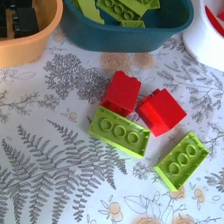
Q1. Is the teal tub at 128,40 sitting left or right of the fingertips?
A1. I'm going with right.

Q2. Moving forward 100 mm along where it's aimed, does the hand stay short of the teal tub at 128,40?
A2. Yes

